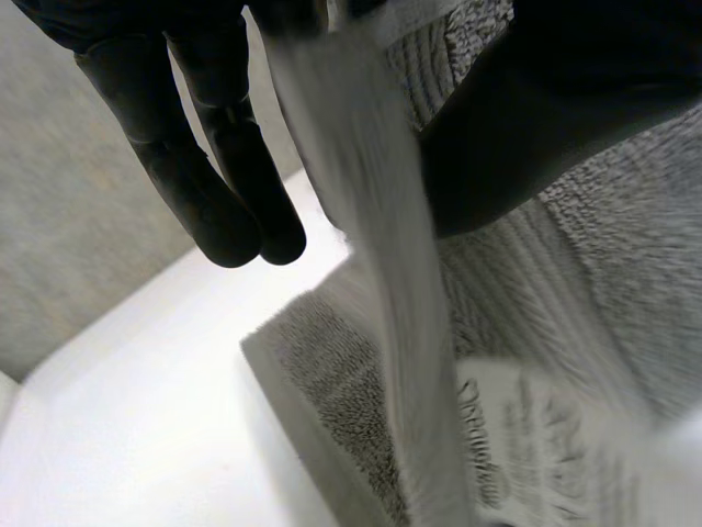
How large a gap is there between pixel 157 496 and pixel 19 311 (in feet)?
1.444

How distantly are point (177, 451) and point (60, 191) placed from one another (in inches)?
16.72

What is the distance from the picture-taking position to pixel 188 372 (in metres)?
0.355

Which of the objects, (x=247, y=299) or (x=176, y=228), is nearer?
(x=247, y=299)

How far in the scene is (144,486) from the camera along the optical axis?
27.1cm

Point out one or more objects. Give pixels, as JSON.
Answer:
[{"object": "towel", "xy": [516, 296]}]

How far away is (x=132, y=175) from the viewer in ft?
1.890

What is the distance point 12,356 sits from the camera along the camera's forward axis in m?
0.564

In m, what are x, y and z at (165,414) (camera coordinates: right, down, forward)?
(-0.142, 0.112, 0.325)

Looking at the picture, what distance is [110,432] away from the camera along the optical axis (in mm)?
345

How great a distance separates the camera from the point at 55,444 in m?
0.377

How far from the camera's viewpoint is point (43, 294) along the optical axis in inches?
22.19

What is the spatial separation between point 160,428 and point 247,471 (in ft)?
0.362

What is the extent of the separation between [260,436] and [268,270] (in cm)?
20.5

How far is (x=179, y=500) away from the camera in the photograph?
0.247m

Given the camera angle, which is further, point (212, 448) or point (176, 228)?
point (176, 228)

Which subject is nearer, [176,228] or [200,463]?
[200,463]

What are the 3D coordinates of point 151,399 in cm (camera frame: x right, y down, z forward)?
(-16.4, 10.8, 35.2)
